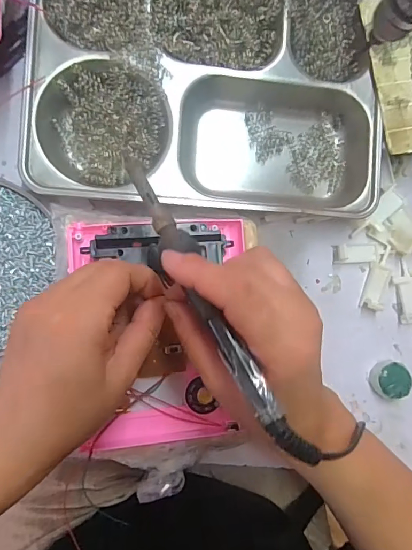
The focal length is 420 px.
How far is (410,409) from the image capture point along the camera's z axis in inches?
14.90

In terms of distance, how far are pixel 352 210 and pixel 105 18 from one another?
0.800 feet

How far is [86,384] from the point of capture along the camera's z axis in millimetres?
227

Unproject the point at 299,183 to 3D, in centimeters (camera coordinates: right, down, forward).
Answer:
(8.4, -8.2, 37.4)

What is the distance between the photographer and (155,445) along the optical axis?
318 millimetres

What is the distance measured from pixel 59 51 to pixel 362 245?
0.295m

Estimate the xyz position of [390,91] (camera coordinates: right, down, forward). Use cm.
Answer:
(15.3, -15.1, 34.4)

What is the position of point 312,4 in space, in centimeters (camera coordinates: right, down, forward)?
(8.9, -22.4, 34.7)

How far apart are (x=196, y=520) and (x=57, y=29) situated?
1.463 ft

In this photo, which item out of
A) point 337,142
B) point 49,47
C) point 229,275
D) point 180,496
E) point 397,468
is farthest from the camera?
point 180,496

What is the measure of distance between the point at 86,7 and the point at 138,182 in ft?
0.557

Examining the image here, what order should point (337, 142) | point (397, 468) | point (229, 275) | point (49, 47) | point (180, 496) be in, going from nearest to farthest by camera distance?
point (229, 275), point (397, 468), point (49, 47), point (337, 142), point (180, 496)

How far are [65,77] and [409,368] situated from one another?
380mm

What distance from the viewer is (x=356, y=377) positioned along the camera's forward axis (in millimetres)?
377

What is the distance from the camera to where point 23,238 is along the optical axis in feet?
1.067

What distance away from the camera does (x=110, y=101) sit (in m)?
0.332

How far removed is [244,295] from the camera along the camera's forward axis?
209 mm

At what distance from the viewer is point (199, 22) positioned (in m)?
0.335

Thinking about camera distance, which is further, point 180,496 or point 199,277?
point 180,496

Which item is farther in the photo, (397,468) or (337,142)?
(337,142)

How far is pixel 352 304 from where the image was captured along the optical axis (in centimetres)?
37.8

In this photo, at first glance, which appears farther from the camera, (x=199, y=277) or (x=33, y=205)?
(x=33, y=205)

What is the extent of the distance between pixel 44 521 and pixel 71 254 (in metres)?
0.265
